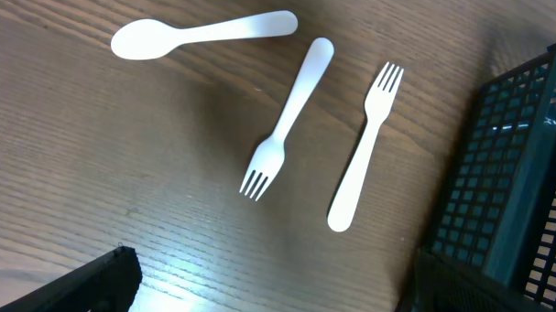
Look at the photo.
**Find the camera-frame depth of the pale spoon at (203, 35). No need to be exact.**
258 millimetres

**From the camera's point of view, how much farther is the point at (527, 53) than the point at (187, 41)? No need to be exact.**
67 millimetres

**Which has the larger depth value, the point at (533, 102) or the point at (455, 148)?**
the point at (455, 148)

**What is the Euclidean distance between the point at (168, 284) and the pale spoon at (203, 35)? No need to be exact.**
214 millimetres

